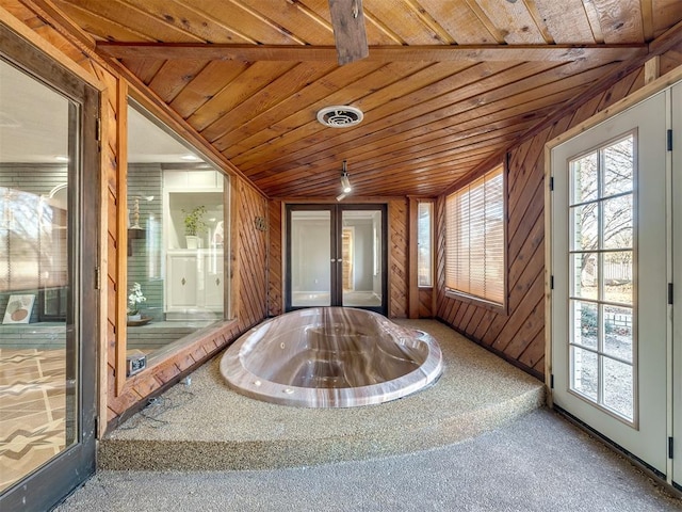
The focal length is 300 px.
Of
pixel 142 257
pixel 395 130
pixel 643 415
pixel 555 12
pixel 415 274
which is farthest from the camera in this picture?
pixel 415 274

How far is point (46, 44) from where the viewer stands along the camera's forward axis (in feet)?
4.08

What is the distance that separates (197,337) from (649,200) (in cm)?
320

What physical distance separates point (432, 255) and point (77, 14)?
4355 millimetres

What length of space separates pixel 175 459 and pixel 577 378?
8.08ft

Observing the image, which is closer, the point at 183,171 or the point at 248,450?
the point at 248,450

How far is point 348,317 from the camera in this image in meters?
3.95

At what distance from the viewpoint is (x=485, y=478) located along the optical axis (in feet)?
4.85

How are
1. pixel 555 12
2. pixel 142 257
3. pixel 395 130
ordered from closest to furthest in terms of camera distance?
pixel 555 12 < pixel 395 130 < pixel 142 257

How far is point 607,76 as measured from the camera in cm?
167

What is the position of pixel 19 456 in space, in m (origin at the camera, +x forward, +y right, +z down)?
(1.28, -1.39, 0.86)

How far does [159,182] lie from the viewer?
12.6ft

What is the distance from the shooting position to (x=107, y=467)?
152 cm

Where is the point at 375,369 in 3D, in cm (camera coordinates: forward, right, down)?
(321, 38, 123)

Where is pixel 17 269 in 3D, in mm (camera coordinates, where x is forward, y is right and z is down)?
(1403, -1533, 63)

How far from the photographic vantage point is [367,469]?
154 centimetres

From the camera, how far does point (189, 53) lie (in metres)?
1.41

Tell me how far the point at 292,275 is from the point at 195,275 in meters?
1.45

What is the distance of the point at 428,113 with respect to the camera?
80.3 inches

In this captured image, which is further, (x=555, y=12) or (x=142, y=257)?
(x=142, y=257)

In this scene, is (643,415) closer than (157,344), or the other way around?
(643,415)

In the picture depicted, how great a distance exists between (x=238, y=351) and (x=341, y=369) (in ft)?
4.73

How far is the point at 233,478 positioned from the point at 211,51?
82.1 inches
